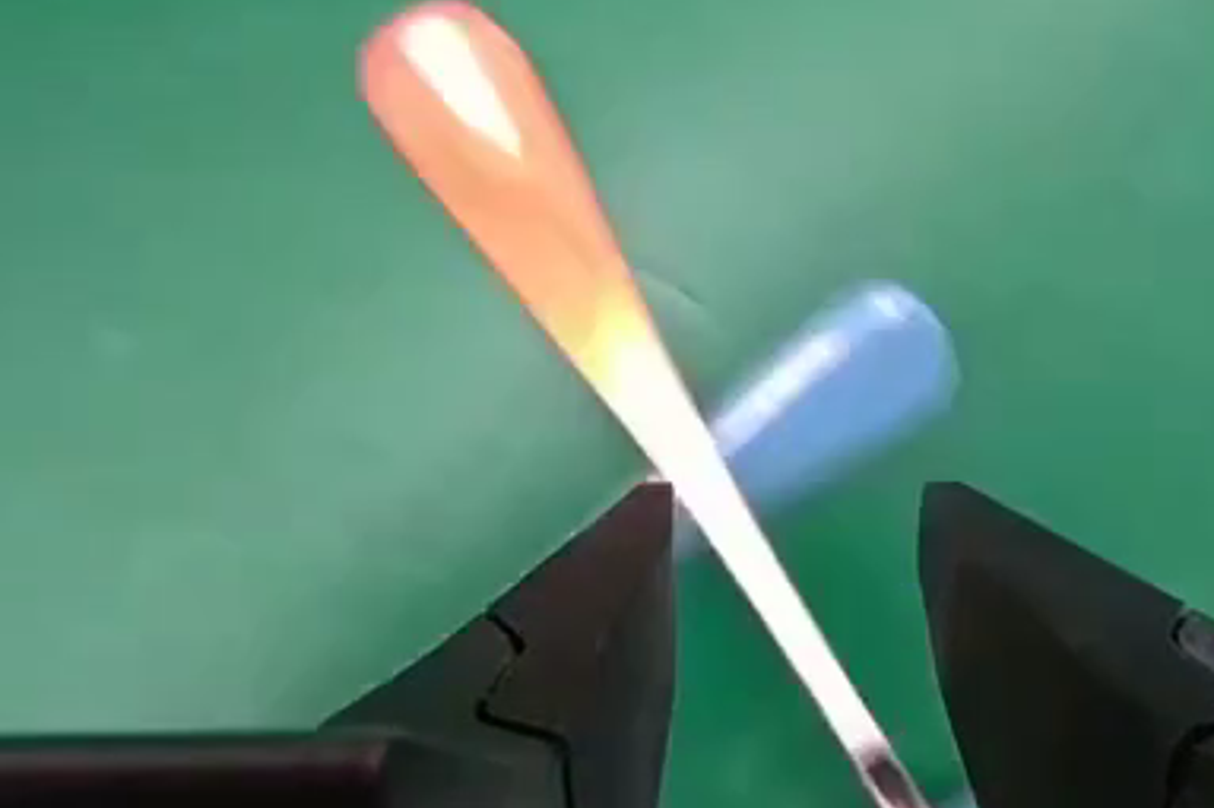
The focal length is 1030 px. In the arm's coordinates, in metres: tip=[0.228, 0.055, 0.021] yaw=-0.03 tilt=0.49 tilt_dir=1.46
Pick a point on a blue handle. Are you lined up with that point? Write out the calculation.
Blue handle: pixel (832, 381)
Spot straight below the gripper: (776, 523)
Error right in the picture ≈ 0.007 m
Error up in the picture ≈ 0.019 m
Picture right, in the arm's axes = (cos(yaw), sin(yaw)) = (cos(-0.03), sin(-0.03)) = (1.000, -0.030)
Picture up, in the arm's axes = (-sin(yaw), cos(yaw)) = (0.030, 1.000)
Move = error right × picture right + error up × picture up = 0.007 × (1.000, -0.030) + 0.019 × (0.030, 1.000) = (0.008, 0.019) m
Goal = tip + move = (0.228, 0.055) + (0.008, 0.019) = (0.236, 0.074) m
Length of the move = √(0.008² + 0.019²) = 0.021 m
Lined up (within 0.02 m)? 0.021 ≥ 0.02, so no
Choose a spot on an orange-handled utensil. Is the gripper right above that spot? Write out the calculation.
Orange-handled utensil: pixel (515, 185)
Spot straight below the gripper: (776, 523)
Error right in the picture ≈ -0.035 m
Error up in the picture ≈ 0.046 m
Picture right, in the arm's axes = (cos(yaw), sin(yaw)) = (cos(-0.03), sin(-0.03)) = (1.000, -0.030)
Picture up, in the arm's axes = (-sin(yaw), cos(yaw)) = (0.030, 1.000)
Move = error right × picture right + error up × picture up = -0.035 × (1.000, -0.030) + 0.046 × (0.030, 1.000) = (-0.034, 0.047) m
Goal = tip + move = (0.228, 0.055) + (-0.034, 0.047) = (0.194, 0.102) m
Length of the move = √((-0.034)² + 0.047²) = 0.058 m
Lined up (within 0.02 m)? 0.058 ≥ 0.02, so no
